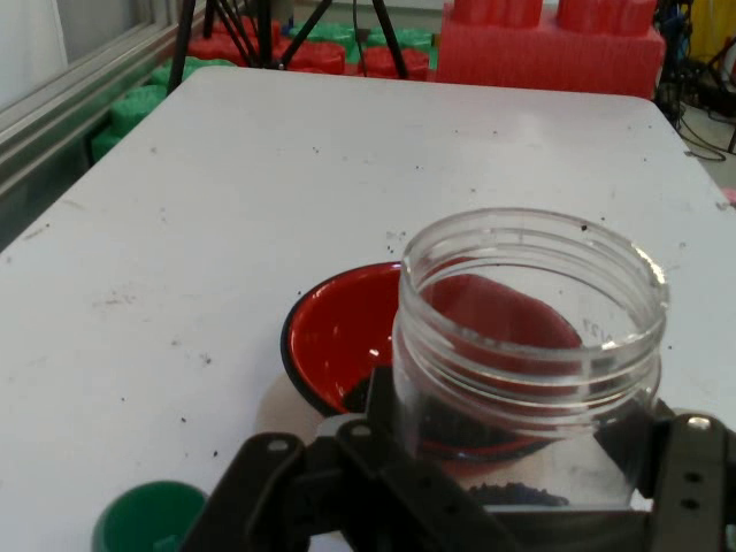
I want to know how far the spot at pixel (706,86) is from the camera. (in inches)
110.0 in, roughly.
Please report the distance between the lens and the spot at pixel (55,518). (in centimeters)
Close to 32.8 cm.
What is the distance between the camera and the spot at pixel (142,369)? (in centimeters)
Somewhere near 41.7 cm.
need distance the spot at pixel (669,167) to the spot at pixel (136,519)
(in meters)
Roughly 0.665 m.
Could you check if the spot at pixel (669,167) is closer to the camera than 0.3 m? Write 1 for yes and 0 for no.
0
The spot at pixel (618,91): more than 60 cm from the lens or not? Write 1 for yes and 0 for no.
1
